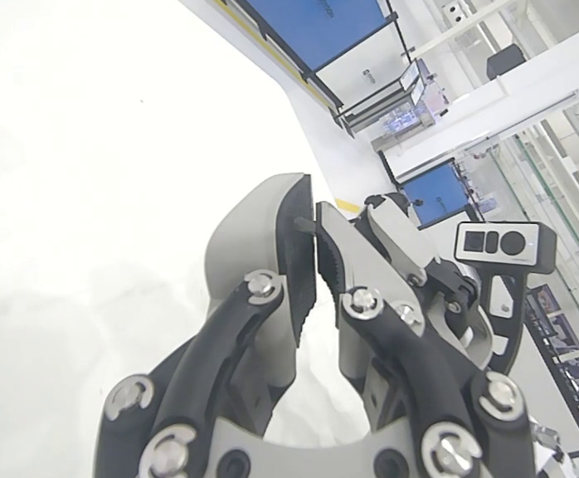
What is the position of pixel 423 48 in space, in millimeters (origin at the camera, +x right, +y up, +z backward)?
(1693, 2399, -4396)

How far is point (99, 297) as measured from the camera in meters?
0.229

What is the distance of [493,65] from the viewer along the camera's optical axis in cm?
379.5

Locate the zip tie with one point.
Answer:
(303, 220)

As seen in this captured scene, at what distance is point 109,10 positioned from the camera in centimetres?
34.0

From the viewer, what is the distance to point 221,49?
20.58 inches

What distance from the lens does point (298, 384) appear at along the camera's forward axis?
36.5 cm

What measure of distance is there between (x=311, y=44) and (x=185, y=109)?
2800 mm

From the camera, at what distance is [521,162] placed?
16.095ft

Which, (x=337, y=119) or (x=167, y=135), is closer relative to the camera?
(x=167, y=135)

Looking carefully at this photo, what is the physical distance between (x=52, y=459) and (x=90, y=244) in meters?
0.111

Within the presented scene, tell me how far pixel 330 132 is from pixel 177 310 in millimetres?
3193

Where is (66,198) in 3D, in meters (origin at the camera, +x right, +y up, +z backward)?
(-0.135, 0.025, -0.234)

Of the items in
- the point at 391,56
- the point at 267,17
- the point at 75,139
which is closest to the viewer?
the point at 75,139

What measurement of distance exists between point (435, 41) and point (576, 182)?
2.501 metres

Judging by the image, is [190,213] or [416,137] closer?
[190,213]

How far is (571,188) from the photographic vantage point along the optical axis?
463.3cm

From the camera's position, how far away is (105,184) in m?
0.264
